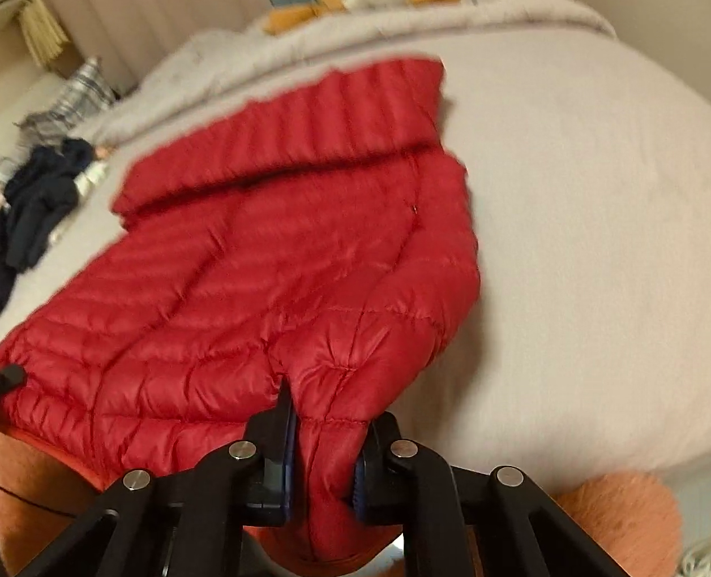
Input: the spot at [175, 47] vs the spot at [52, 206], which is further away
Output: The spot at [175, 47]
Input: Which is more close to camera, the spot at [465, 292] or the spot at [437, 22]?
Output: The spot at [465, 292]
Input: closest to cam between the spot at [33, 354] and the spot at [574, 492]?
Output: The spot at [574, 492]
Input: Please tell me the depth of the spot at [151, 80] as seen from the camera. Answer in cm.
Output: Around 103.7 cm
